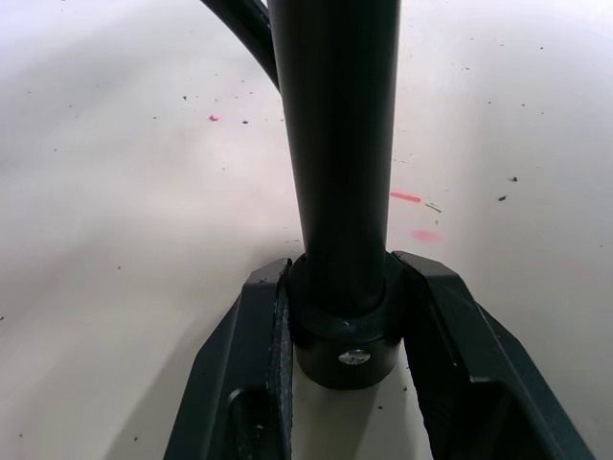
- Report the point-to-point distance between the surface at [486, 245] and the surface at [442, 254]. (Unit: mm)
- 15 millimeters.
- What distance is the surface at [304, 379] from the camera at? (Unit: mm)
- 92 millimeters.
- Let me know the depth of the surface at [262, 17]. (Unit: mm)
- 68 millimeters.
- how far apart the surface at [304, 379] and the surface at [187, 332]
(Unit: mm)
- 34 millimeters.
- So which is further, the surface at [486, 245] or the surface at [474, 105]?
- The surface at [474, 105].
